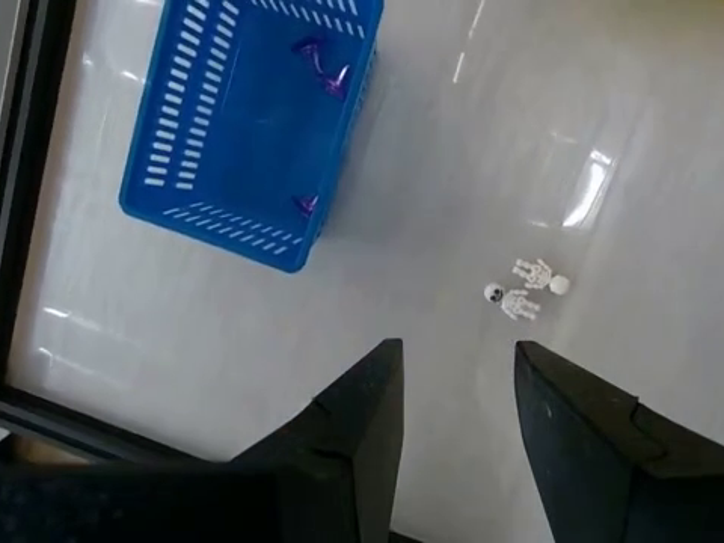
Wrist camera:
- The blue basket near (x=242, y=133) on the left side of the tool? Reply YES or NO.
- YES.
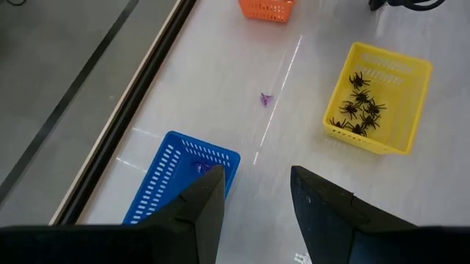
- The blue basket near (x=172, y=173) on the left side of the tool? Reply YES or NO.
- YES.
